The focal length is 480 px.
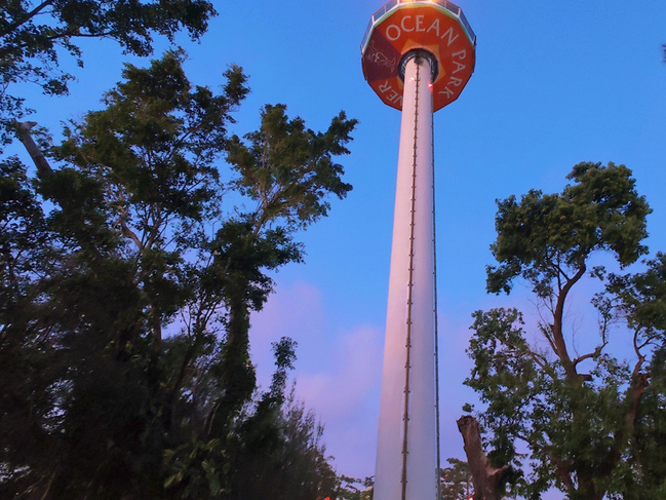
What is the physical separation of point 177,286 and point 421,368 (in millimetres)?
7188

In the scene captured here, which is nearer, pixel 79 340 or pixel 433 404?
pixel 79 340

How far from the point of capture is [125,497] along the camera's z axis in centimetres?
807

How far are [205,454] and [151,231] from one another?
14.3ft

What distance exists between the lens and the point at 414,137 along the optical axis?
1749cm

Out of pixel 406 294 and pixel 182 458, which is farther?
pixel 406 294

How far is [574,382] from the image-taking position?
858 cm

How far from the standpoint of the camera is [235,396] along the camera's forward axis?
10.2m

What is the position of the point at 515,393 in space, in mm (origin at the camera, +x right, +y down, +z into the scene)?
(3409, 2644, 8576)

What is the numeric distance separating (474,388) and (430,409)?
3813 millimetres

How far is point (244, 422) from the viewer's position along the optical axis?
444 inches

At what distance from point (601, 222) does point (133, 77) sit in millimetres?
10507

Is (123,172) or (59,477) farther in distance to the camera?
(123,172)

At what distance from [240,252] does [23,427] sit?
4.22 meters

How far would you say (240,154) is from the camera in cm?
1198

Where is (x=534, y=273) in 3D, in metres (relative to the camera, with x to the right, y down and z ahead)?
(4.69, 0.54, 10.62)

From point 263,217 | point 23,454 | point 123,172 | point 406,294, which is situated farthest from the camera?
point 406,294

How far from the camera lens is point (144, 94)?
11.1 metres

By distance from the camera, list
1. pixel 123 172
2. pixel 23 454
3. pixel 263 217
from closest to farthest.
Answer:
pixel 23 454 → pixel 123 172 → pixel 263 217

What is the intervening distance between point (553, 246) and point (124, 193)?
9.11 m

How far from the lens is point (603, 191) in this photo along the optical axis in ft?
32.9

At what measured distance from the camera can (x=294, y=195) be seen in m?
12.3

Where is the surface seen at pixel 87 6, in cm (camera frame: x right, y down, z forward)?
(-364, -371, 781)
